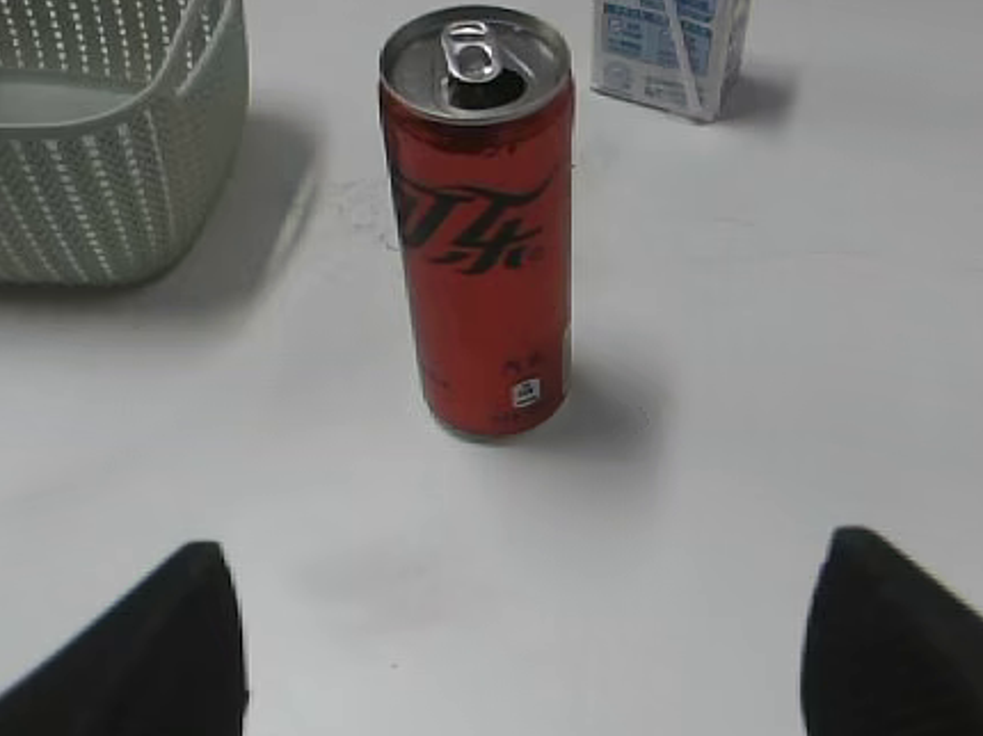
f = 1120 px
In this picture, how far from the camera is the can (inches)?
13.5 inches
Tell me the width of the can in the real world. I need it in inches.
2.2 inches
